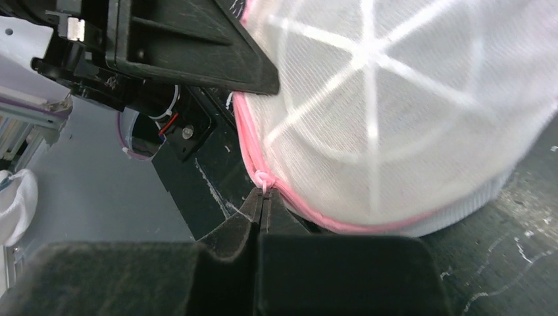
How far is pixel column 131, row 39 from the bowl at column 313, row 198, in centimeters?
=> Can't see any bowl.
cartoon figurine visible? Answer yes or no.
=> No.
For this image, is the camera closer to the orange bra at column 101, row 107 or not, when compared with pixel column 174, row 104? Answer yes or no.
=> No orange bra visible.
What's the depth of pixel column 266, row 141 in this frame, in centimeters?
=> 14.8
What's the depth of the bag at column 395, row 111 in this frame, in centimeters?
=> 12.5
